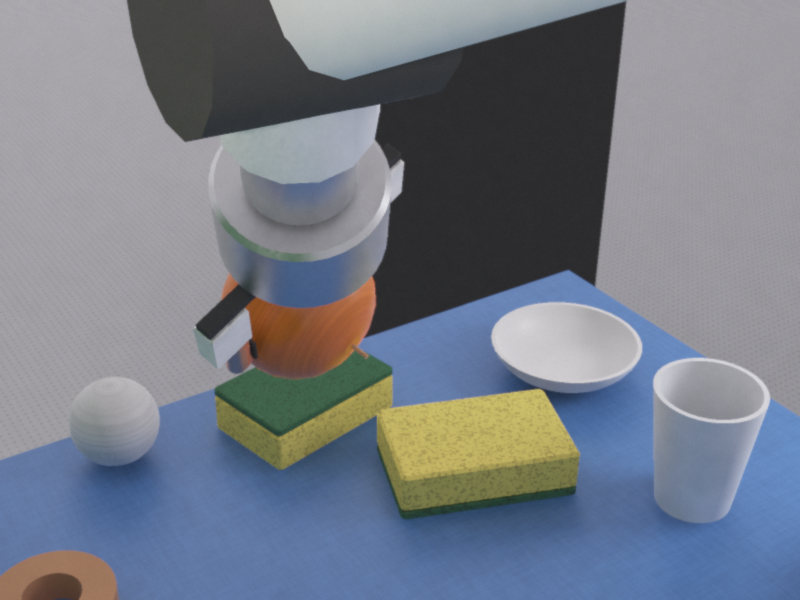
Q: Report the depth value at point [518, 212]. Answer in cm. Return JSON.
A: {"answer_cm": 232.9}
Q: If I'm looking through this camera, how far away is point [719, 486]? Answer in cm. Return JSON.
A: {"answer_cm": 70.6}
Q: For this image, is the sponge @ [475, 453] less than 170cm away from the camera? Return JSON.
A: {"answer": true}
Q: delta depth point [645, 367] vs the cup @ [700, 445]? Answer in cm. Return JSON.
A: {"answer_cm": 18.5}
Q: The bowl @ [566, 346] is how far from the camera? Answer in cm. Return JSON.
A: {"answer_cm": 88.8}
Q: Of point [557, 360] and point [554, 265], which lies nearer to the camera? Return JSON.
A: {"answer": "point [557, 360]"}
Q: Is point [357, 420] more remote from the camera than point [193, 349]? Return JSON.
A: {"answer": false}
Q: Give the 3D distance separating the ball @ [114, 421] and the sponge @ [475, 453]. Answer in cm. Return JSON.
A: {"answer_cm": 22.4}
